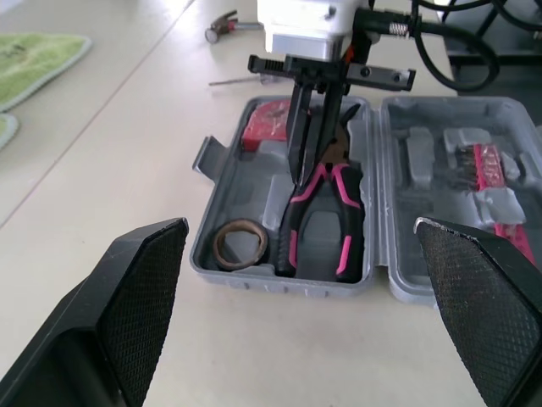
Depth of the spot at (x=526, y=233) from the viewer? Use centimetres. Number only.
Answer: 22.0
which one is more distant the tool case located at (x=280, y=284) or the spot at (x=314, y=48)
Answer: tool case located at (x=280, y=284)
How much more distant from the viewpoint is the spot at (x=369, y=115) than the spot at (x=366, y=234)? Use centimetres. Number only.
Answer: 7.4
